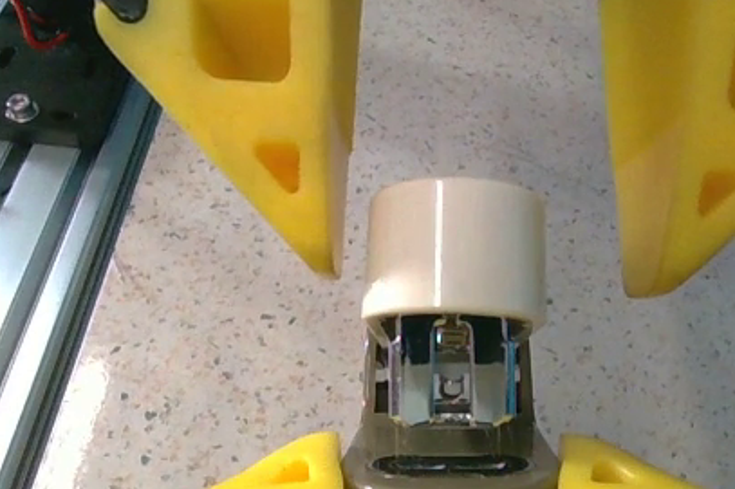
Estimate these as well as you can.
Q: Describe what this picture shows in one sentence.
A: Yellow gripper fingers surround a cream rounded object next to a part with clear and metallic pieces, over a pale speckled surface with a metal rail at the left.
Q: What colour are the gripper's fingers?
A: Bright yellow
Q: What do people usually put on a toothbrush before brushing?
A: Toothpaste
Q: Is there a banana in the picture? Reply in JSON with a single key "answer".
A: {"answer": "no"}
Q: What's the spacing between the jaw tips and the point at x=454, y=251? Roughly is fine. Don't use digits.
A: thirty-five millimetres
